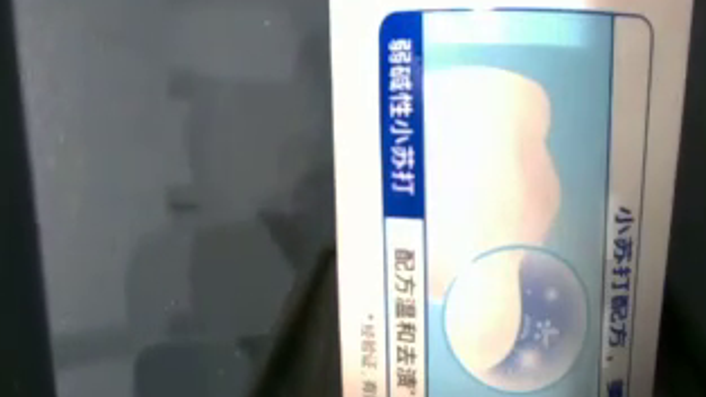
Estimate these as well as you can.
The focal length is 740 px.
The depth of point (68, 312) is 14 centimetres.
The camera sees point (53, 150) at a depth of 14 centimetres.
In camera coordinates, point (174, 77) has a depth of 14 centimetres.
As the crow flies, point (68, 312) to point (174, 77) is 5 centimetres.
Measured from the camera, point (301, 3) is 15 centimetres away.
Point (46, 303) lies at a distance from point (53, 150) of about 3 centimetres.
